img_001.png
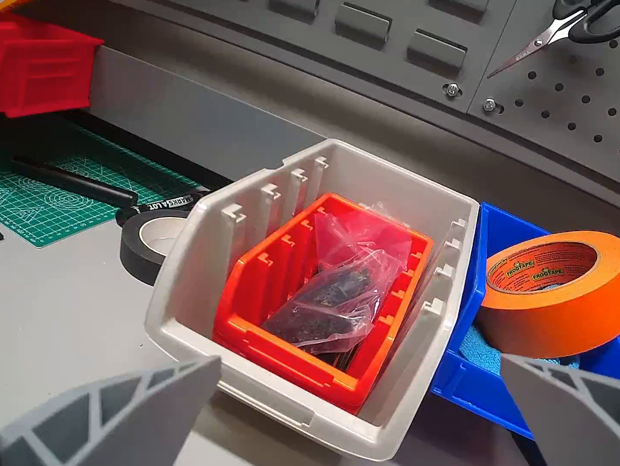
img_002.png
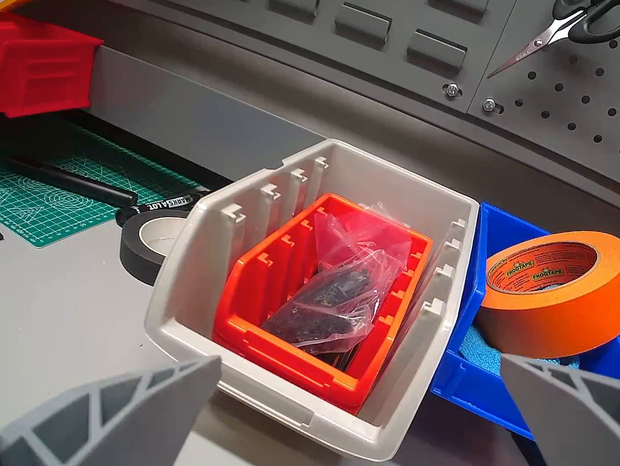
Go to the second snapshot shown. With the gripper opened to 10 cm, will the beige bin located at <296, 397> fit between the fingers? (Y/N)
N
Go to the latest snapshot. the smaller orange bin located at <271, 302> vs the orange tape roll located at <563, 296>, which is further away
Between the orange tape roll located at <563, 296> and the smaller orange bin located at <271, 302>, the one that lies farther from the camera is the smaller orange bin.
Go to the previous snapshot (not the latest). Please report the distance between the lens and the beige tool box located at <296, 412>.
Seen from the camera, the beige tool box located at <296, 412> lies at a depth of 21.2 cm.
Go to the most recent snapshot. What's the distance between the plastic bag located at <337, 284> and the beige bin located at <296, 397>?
The plastic bag located at <337, 284> and the beige bin located at <296, 397> are 10.7 cm apart.
